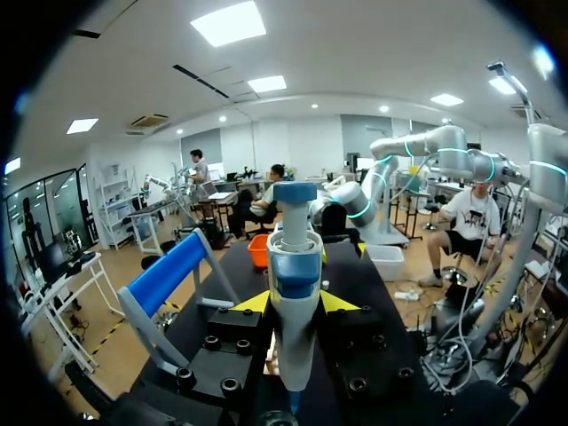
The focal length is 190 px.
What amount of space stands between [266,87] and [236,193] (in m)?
1.993

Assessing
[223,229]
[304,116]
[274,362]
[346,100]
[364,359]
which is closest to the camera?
[364,359]

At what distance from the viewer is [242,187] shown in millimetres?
4225

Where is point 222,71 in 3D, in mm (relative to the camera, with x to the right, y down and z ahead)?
(-991, -2113, 1877)

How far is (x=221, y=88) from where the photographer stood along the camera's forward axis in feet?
8.086

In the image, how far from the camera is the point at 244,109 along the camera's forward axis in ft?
12.376

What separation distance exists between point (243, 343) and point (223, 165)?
6138 millimetres

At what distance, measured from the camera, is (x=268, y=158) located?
5230 mm

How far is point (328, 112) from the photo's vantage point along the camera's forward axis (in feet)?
15.106

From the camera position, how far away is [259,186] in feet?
14.901

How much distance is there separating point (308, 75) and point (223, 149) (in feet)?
12.465

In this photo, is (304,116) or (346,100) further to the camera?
(304,116)

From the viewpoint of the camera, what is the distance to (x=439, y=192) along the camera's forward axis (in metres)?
3.042

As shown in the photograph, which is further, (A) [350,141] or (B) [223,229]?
(A) [350,141]

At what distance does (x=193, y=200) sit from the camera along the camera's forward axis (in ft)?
10.085

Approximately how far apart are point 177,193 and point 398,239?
3.412 metres

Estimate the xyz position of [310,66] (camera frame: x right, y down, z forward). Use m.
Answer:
(0.255, -2.306, 2.076)

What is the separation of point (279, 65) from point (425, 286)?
3297 millimetres

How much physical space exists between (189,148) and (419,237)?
22.183 ft

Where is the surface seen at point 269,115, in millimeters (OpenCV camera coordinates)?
(-663, -2984, 4681)

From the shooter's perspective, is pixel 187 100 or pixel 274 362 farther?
pixel 187 100

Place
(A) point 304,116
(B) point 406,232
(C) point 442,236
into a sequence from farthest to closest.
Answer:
(A) point 304,116
(B) point 406,232
(C) point 442,236

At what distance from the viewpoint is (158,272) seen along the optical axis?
0.289 meters
